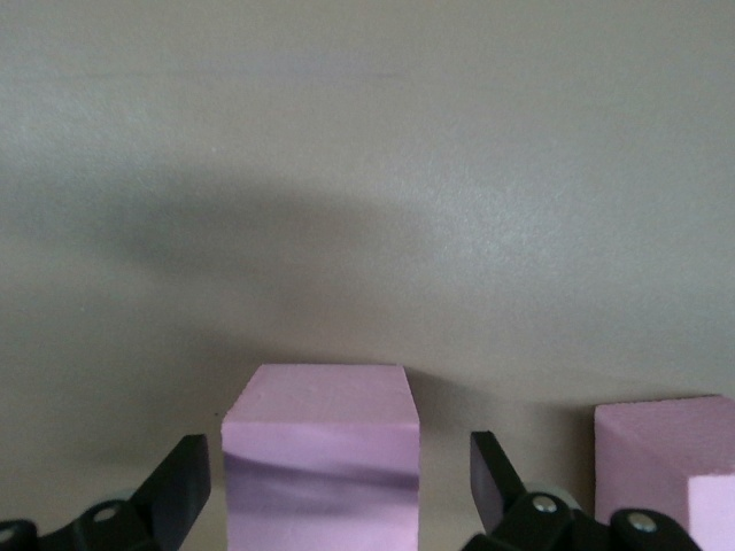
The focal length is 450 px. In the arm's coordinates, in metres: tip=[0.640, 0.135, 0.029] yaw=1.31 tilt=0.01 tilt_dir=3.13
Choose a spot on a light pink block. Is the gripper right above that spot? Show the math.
Light pink block: at (322, 454)
Spot straight below the gripper: (341, 438)
Error right in the image ≈ -0.003 m
Error up in the image ≈ 0.008 m (as if seen from straight overhead; perspective puts the point's pixel below the landing spot)
Image right, in the arm's axes = (cos(yaw), sin(yaw)) = (cos(1.31), sin(1.31)) = (0.258, 0.966)
Image up, in the arm's axes = (-sin(yaw), cos(yaw)) = (-0.966, 0.258)
Move = error right × image right + error up × image up = -0.003 × (0.258, 0.966) + 0.008 × (-0.966, 0.258) = (-0.009, -0.001) m
Goal = tip + move = (0.640, 0.135) + (-0.009, -0.001) = (0.631, 0.134) m
Distance to move = √((-0.009)² + (-0.001)²) = 0.009 m
Lined up (within 0.02 m)? 0.009 < 0.02, so yes
